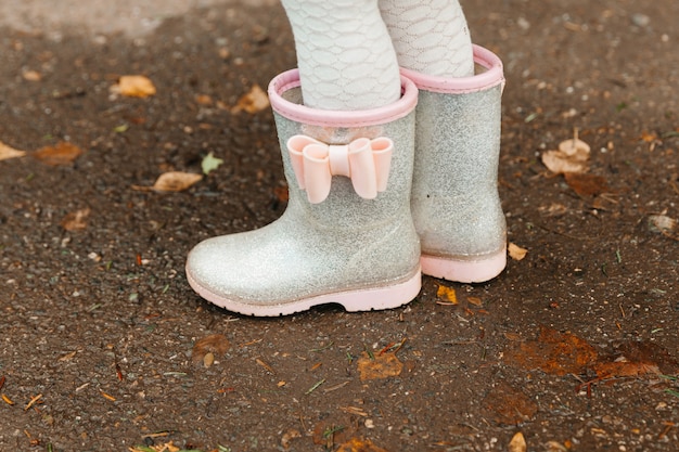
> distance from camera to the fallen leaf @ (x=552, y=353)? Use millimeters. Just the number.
901
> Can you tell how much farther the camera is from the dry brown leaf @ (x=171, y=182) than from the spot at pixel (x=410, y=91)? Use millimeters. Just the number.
256
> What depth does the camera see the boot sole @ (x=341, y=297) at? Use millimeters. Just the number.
939
